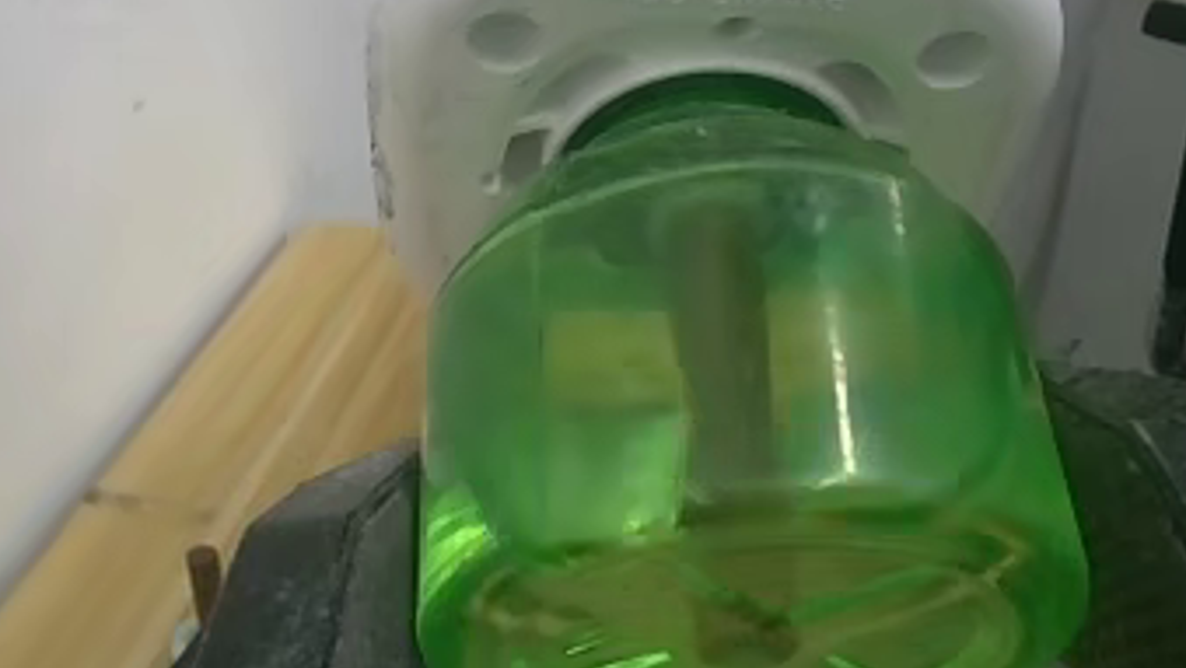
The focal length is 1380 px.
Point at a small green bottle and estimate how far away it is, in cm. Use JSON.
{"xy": [750, 508], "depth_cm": 7.6}
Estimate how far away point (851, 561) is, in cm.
8.0
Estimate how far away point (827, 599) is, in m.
0.08
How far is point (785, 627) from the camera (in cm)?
8.6
